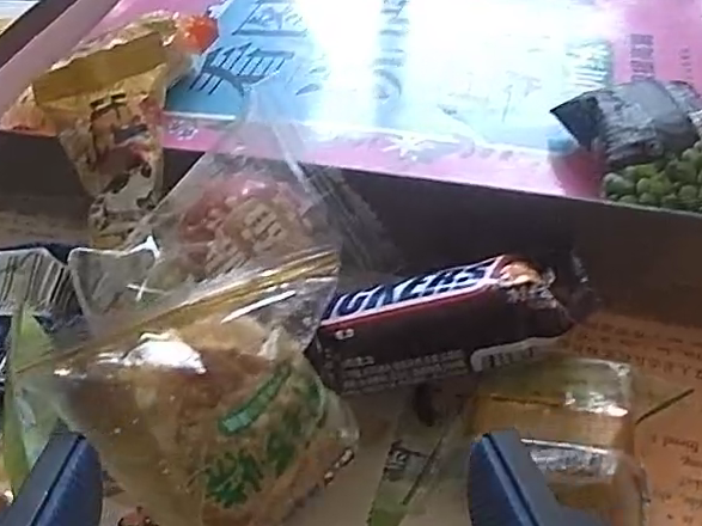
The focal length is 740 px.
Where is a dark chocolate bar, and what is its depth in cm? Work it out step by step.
Pixel: (493, 312)
Edge pixels: (438, 271), (462, 374)
Apparent span = √((462 − 438)² + (374 − 271)²) = 106 px
True span ≈ 2.4 cm
Depth = focal length × true span ÷ apparent span = 740 × 2.4 ÷ 106 = 16.8 cm
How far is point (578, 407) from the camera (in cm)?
14.6
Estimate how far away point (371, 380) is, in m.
0.166
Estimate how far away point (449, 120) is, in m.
0.247
